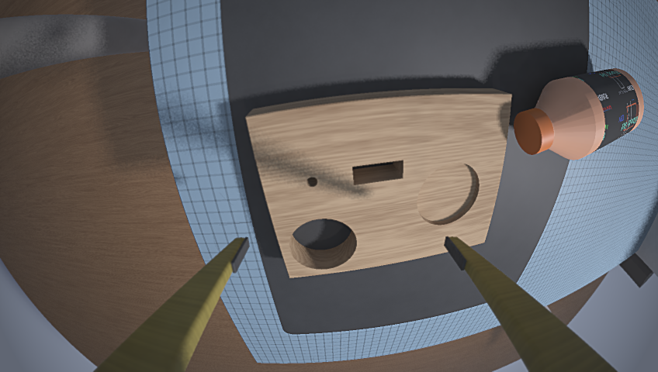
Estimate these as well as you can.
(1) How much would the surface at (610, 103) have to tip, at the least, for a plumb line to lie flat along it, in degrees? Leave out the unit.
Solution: 59
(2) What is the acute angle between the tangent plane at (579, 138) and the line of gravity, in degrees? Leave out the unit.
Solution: 58
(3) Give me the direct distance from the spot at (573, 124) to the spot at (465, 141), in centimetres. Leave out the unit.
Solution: 8
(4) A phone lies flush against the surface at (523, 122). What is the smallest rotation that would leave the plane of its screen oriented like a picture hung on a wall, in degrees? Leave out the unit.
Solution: 0
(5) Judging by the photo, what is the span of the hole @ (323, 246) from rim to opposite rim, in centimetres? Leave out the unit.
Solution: 5
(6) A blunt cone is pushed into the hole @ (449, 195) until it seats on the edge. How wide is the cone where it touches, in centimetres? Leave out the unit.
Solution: 5
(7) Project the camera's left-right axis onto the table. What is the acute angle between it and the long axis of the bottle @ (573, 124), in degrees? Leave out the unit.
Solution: 18
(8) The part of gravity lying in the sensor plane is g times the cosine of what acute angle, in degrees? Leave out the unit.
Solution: 61
